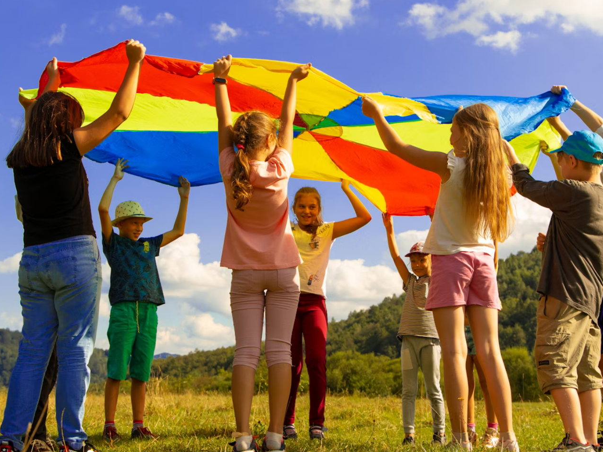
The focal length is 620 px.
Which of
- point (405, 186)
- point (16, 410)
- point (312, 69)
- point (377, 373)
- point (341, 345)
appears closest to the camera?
point (16, 410)

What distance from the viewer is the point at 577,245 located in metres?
3.21

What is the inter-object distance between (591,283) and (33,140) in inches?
115

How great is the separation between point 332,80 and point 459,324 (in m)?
2.03

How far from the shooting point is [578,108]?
4134 mm

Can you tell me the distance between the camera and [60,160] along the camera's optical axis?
308 centimetres

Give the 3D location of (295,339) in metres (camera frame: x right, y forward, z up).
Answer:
(-0.04, 4.60, -0.84)

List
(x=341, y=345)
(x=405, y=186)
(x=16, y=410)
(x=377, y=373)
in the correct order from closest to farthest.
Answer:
(x=16, y=410)
(x=405, y=186)
(x=377, y=373)
(x=341, y=345)

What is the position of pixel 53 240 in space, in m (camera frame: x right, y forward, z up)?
(-1.26, 3.11, -0.07)

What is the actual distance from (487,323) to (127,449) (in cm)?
229

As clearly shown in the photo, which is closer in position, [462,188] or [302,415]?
[462,188]

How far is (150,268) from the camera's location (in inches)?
182

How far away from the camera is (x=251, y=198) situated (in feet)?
10.7

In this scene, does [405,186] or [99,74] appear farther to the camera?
[405,186]

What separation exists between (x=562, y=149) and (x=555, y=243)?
0.53 meters

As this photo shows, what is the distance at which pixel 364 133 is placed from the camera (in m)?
5.29

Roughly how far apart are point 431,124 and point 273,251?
8.39 ft

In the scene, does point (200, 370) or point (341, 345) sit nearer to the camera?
point (200, 370)

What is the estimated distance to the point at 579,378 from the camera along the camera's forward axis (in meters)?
3.24

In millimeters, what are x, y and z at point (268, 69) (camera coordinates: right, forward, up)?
(-228, 4255, 1082)

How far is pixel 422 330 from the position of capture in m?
4.52

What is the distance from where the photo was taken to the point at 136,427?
4.39 metres

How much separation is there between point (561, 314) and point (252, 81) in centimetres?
273
